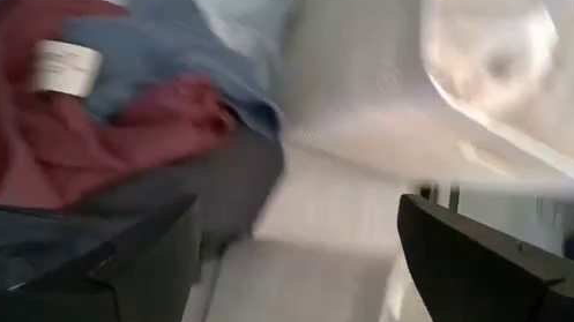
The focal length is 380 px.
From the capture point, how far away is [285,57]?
0.390 metres

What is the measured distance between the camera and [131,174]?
0.768 ft

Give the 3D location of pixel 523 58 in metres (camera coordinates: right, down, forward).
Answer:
(0.216, -0.094, 0.348)

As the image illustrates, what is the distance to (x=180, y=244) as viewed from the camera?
0.273ft

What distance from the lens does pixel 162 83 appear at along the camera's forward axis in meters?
0.253

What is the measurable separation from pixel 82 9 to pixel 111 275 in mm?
262

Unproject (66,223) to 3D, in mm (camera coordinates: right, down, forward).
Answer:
(-148, 42, 239)

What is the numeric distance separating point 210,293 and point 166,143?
184 millimetres

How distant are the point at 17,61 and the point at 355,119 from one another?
238 mm

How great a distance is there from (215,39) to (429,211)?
25.8cm

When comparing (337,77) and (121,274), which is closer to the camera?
(121,274)

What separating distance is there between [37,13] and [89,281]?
0.253 meters

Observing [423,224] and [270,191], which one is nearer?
[423,224]

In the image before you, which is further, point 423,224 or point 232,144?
point 232,144

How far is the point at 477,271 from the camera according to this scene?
75mm

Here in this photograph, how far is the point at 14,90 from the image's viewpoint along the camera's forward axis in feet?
0.706

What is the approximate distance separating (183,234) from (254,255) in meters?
0.258

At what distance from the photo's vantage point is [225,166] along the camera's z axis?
0.265 metres

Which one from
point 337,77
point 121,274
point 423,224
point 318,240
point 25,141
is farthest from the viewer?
point 318,240

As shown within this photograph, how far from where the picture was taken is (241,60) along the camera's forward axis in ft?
1.018

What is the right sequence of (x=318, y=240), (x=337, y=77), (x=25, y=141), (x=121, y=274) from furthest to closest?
(x=318, y=240)
(x=337, y=77)
(x=25, y=141)
(x=121, y=274)

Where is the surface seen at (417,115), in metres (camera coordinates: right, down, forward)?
(0.086, -0.030, 0.252)

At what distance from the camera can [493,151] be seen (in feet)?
0.912
